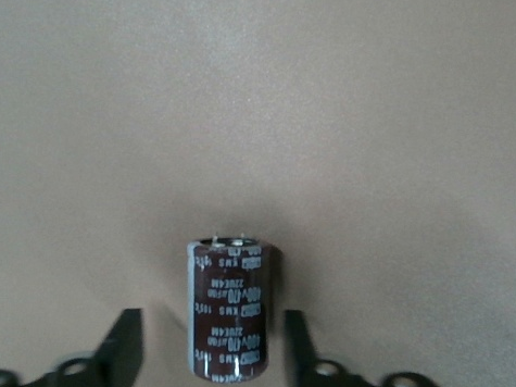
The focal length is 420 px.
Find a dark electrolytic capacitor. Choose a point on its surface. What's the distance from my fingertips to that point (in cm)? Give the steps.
Where the fingertips would meet: at (211, 345), depth ≈ 16.4 cm
Dark electrolytic capacitor: at (228, 267), depth ≈ 13.9 cm
Forward = object depth - fingertip depth = 13.9 - 16.4 = -2.5 cm
Right of the fingertips ≈ 0.7 cm
Down from the fingertips ≈ -3.5 cm
Distance = sqrt(forward^2 + right^2 + down^2) = sqrt((-2.5)^2 + 0.7^2 + (-3.5)^2) = 4.4 cm
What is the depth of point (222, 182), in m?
0.166
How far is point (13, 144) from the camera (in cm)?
18.0
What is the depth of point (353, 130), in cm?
15.8
